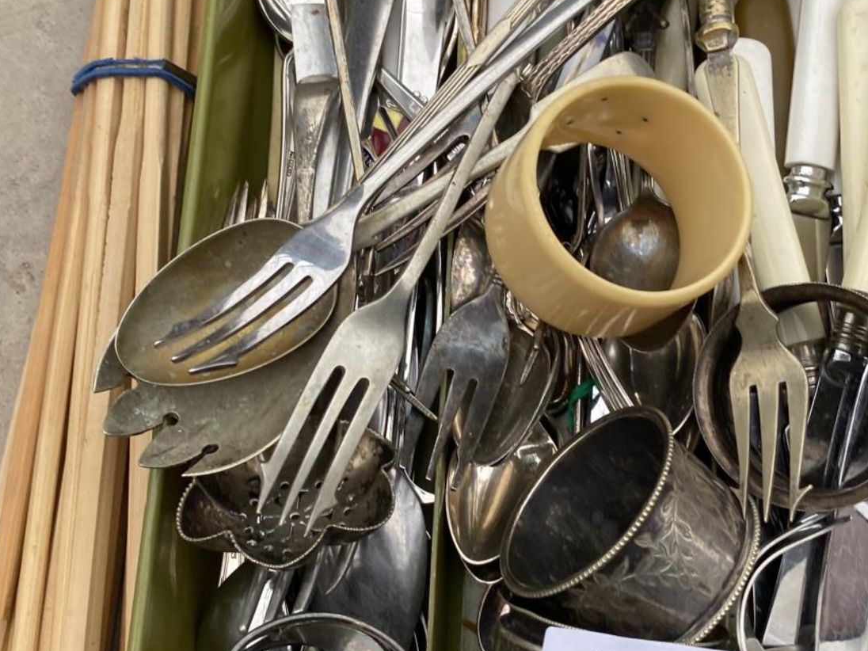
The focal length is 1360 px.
Q: Depth comparison between the bundle of wooden dowel near (112,234) and the dinner fork near (367,355): which is farther?
A: bundle of wooden dowel
Q: Does the surface at (41,413) appear deeper in the image than the surface at (184,295)? (yes/no)
A: Yes
Q: Looking at this photo, what's the depth of the surface at (276,346)? (in centimetres) No need to be exact. Just the number.
A: 35
